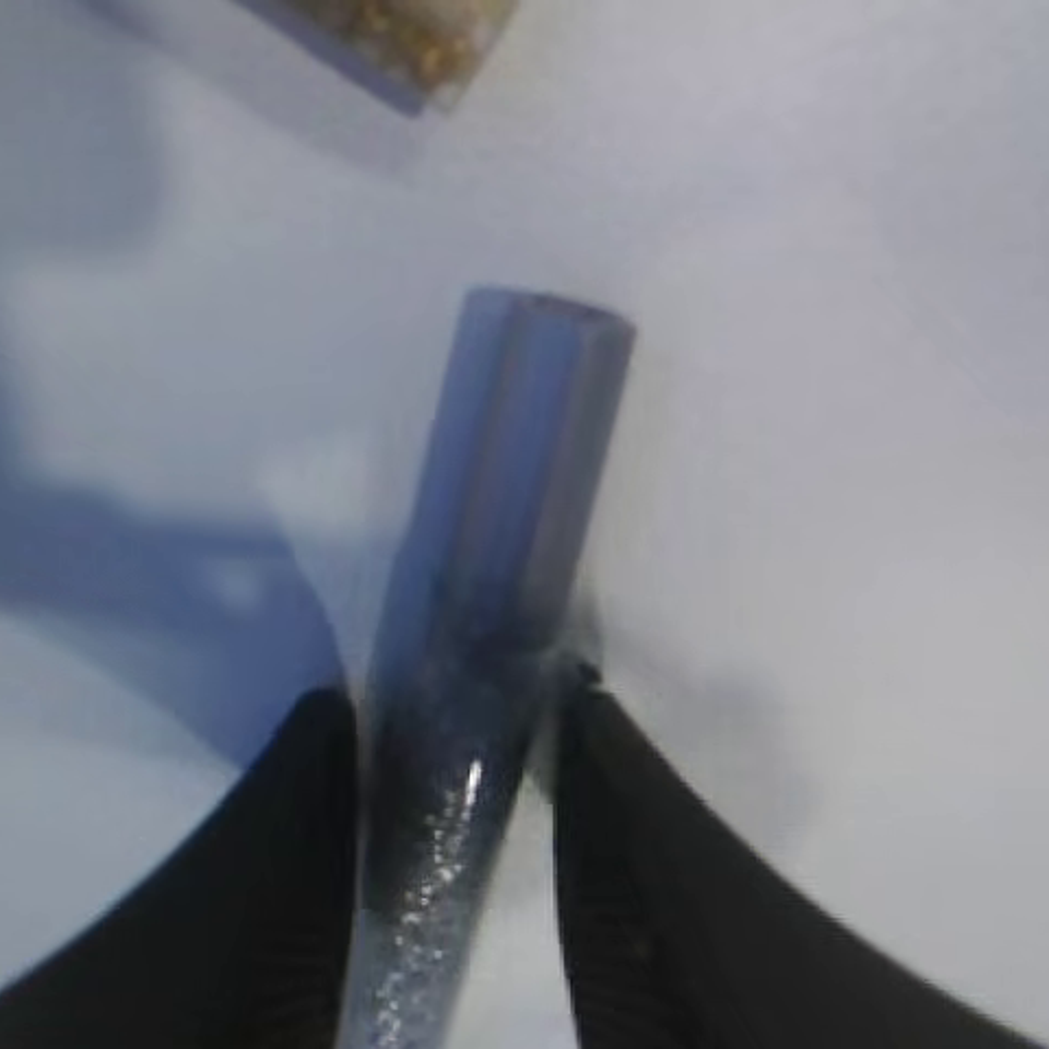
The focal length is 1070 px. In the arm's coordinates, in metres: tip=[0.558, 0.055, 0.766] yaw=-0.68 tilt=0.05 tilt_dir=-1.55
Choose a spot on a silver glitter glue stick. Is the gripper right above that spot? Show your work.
Silver glitter glue stick: at (490, 634)
Where the gripper would land: (455, 770)
Offset right in the image ≈ 0.003 m
Offset up in the image ≈ 0.024 m
Image right, in the arm's axes = (cos(yaw), sin(yaw)) = (cos(-0.68), sin(-0.68)) = (0.778, -0.629)
Image up, in the arm's axes = (-sin(yaw), cos(yaw)) = (0.629, 0.778)
Move = offset right × image right + offset up × image up = 0.003 × (0.778, -0.629) + 0.024 × (0.629, 0.778) = (0.017, 0.017) m
New position = tip + move = (0.558, 0.055) + (0.017, 0.017) = (0.575, 0.072) m
Length of the move = √(0.017² + 0.017²) = 0.024 m
Lined up (within 0.02 m)? 0.024 ≥ 0.02, so no
